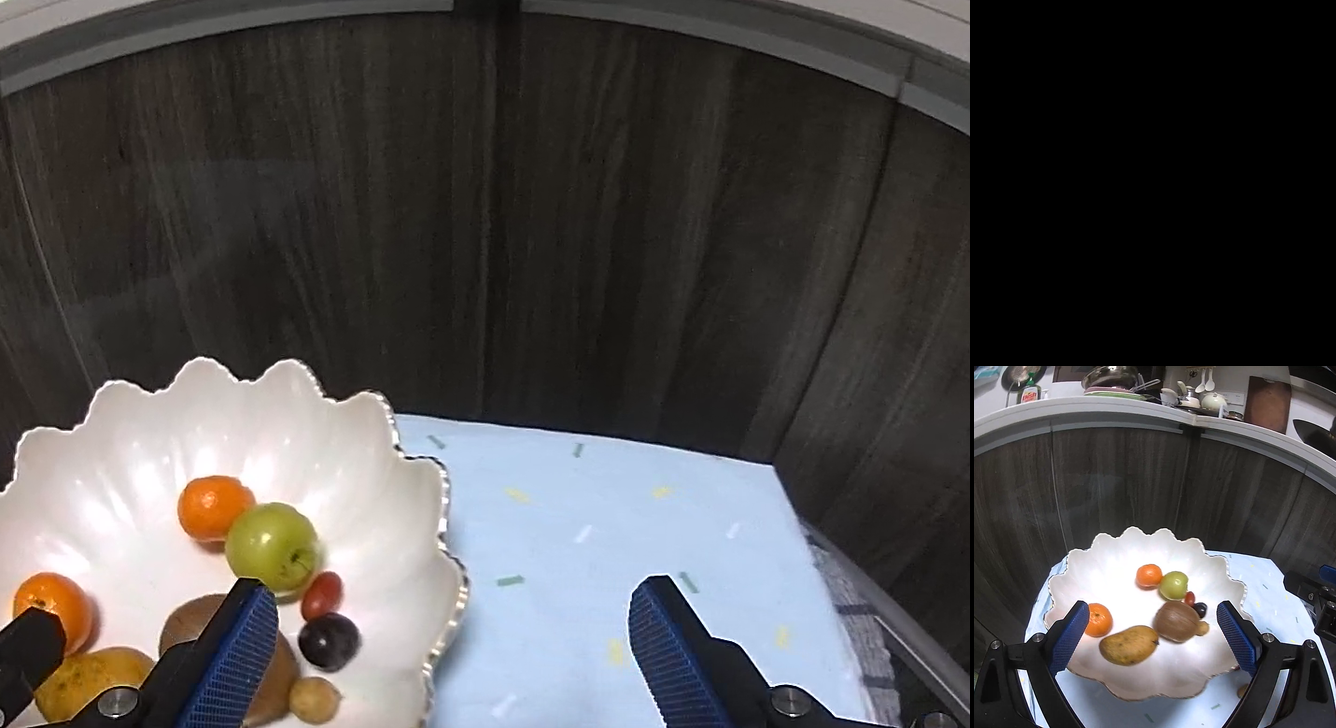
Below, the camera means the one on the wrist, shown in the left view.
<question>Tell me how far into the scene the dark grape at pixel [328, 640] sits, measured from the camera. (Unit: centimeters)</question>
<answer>24.7</answer>
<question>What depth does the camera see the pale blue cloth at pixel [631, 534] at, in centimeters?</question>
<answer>32.7</answer>
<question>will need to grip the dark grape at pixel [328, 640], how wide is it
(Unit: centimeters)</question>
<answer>2.7</answer>
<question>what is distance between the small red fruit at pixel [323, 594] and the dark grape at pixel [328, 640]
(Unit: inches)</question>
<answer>1.3</answer>
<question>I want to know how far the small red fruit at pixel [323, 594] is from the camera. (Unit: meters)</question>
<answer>0.276</answer>
